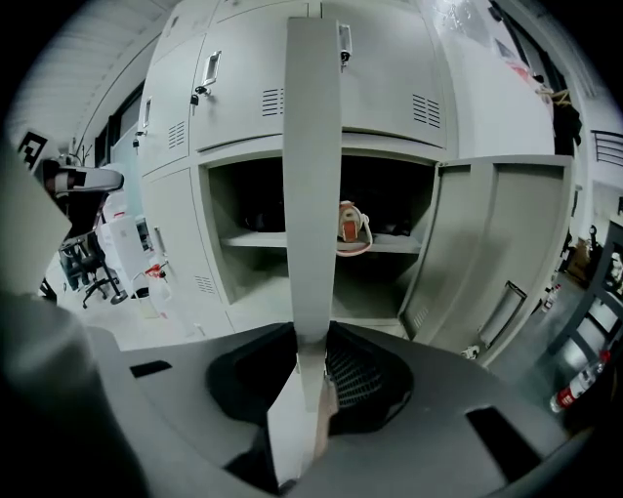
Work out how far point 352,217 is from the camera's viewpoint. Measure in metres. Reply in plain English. From the lens, point 352,217 is about 0.337 meters away.
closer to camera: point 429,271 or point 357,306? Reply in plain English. Of point 429,271 and point 357,306, the lower depth value goes to point 429,271.
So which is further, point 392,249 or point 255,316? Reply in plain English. Ranking point 392,249 and point 255,316 by depth, the farther comes out as point 255,316.
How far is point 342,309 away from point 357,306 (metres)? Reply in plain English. Taking depth into account, point 342,309 and point 357,306 are 0.054 meters apart.
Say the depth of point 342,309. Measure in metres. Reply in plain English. Point 342,309 is at a depth of 0.425 meters.
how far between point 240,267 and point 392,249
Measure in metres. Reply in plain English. The actual distance between point 240,267 and point 392,249 is close to 0.477 meters.
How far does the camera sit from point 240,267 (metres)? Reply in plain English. The camera sees point 240,267 at a depth of 0.483 meters.
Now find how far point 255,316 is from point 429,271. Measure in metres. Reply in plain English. Point 255,316 lies at a distance from point 429,271 of about 0.507 meters.
